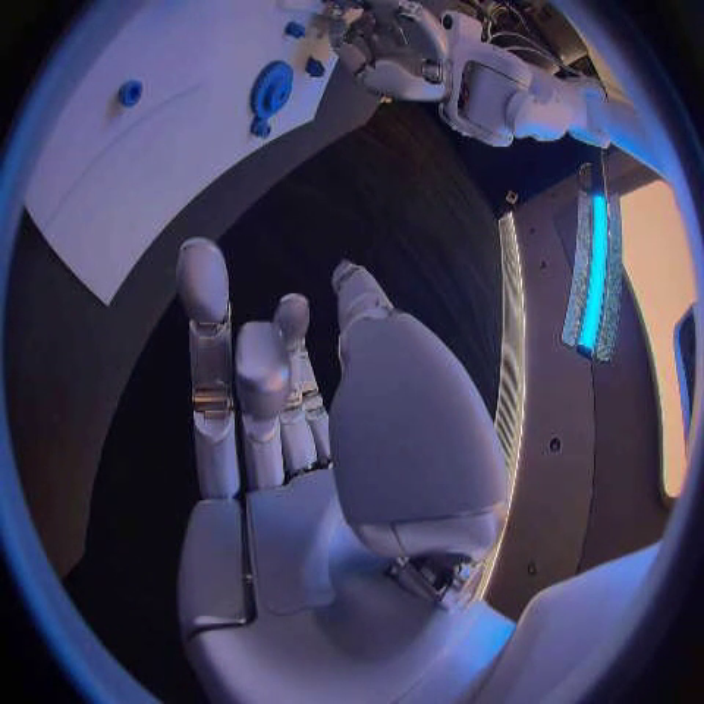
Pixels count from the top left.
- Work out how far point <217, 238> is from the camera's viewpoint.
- 10.9 inches
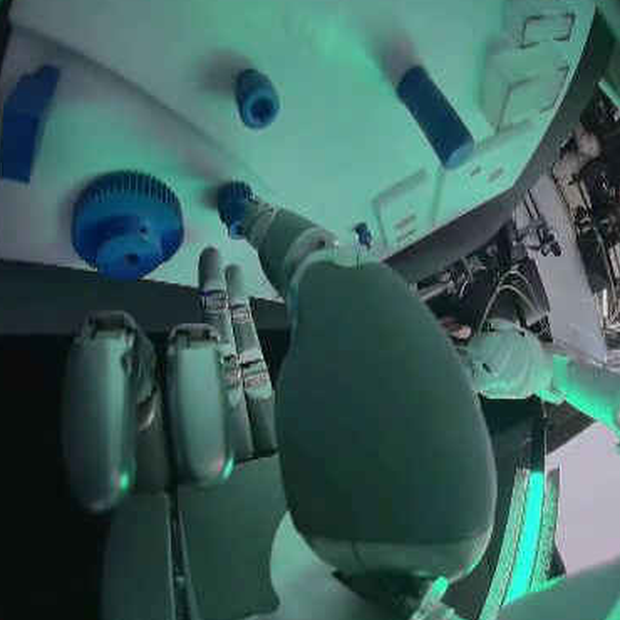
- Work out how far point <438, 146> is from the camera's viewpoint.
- 3.0 inches
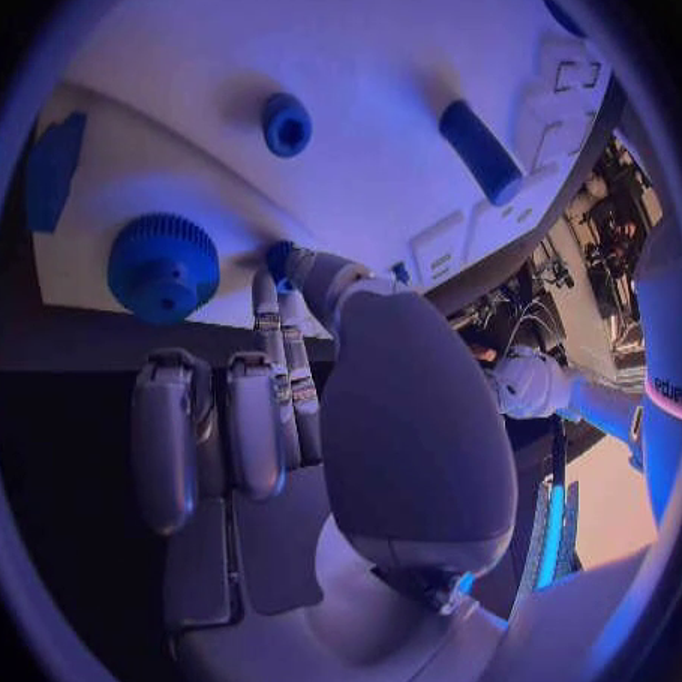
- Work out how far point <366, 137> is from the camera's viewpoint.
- 2.6 inches
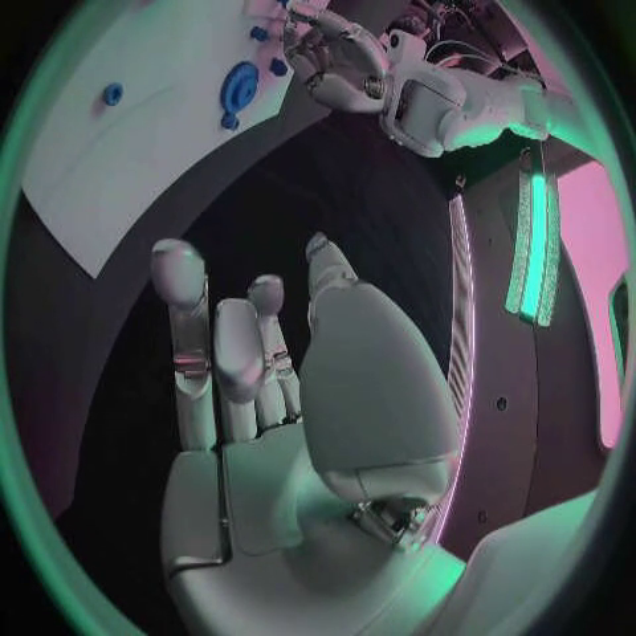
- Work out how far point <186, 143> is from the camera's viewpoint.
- 5.7 inches
